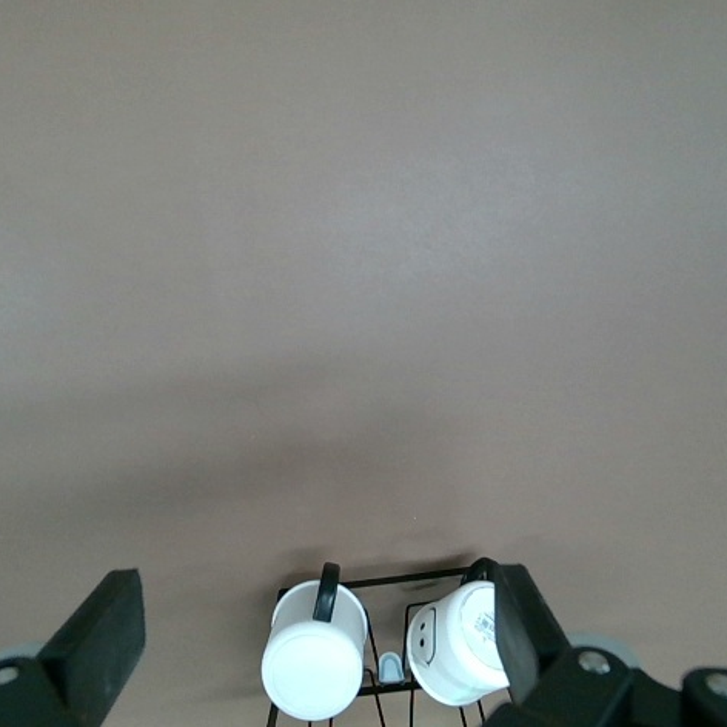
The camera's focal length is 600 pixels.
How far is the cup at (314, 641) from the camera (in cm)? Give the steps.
Real size ≈ 8.1 cm
Edge pixels: (269, 637), (363, 647)
Apparent size = √((363 − 269)² + (647 − 637)²) = 95 px
Depth = focal length × real size / apparent size = 600 × 8.1 / 95 = 51.2 cm
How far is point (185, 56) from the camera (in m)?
0.580
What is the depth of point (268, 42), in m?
0.579
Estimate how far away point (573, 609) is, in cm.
66.0
